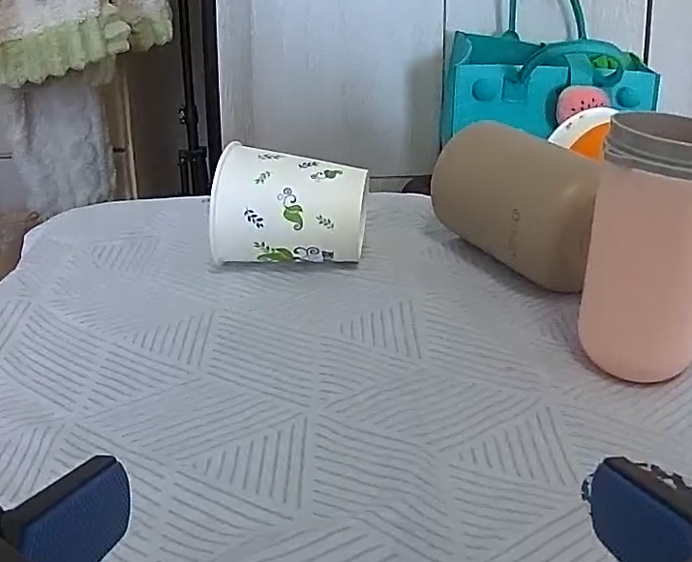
Find the distance between the surface at <133, 460> and the surface at <158, 237>.
A: 122 millimetres B: 210 millimetres C: 362 millimetres
B
Camera-to-surface at <587, 389> range?
A: 599 millimetres B: 301 millimetres
B
Give me the depth of the surface at <133, 460>.
A: 561 millimetres B: 258 millimetres
B
